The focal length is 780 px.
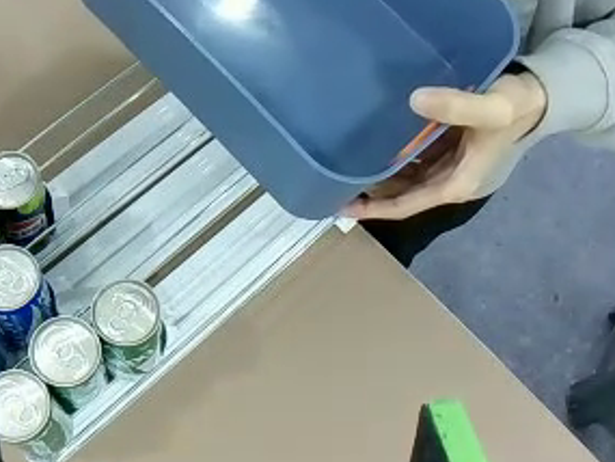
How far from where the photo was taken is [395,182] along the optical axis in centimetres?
52.8

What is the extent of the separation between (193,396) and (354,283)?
18.6cm

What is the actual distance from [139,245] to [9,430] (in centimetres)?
24.8

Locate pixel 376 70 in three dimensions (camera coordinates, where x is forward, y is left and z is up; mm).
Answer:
(574, -53, 120)

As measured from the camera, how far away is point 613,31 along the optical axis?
0.551 metres

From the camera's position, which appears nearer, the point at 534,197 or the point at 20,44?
the point at 20,44

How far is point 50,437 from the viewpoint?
57.0cm

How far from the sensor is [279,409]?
26.85 inches

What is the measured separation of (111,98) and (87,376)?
1.129ft

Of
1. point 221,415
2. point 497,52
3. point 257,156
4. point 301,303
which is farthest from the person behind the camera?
point 301,303

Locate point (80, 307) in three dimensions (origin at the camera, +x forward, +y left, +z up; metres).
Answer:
(0.676, 0.203, -0.070)

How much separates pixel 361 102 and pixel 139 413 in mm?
329

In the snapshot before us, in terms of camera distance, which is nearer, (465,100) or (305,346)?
(465,100)

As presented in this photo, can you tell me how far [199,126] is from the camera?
76.3 cm

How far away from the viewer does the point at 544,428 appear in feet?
2.356

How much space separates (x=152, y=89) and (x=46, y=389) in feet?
1.215

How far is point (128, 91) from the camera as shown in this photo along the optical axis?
77.4cm

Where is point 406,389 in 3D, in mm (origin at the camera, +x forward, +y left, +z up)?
(709, -94, -146)

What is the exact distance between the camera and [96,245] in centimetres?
70.0

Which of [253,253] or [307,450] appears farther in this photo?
[253,253]

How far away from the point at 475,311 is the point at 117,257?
1.188 metres

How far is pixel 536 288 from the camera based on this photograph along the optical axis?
5.851ft

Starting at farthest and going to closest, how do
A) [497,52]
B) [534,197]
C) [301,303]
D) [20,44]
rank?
1. [534,197]
2. [20,44]
3. [301,303]
4. [497,52]
